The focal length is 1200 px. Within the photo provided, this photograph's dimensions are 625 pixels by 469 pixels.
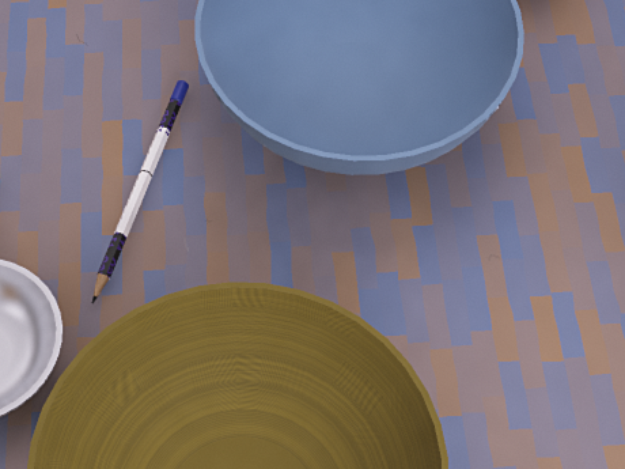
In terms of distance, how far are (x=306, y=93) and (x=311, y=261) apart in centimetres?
10.7

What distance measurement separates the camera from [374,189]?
2.129 ft

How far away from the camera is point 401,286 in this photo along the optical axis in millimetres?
619

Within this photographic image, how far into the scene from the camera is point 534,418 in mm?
583

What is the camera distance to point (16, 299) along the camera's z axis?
0.60m

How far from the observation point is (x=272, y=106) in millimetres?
668

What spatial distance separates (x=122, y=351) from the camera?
54.4cm

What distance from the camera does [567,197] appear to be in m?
0.65

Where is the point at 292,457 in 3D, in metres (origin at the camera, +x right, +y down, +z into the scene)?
(-0.009, 0.106, 0.565)

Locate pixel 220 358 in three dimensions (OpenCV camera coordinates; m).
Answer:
(-0.044, 0.059, 0.568)

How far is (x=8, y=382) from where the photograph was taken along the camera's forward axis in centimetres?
58.0
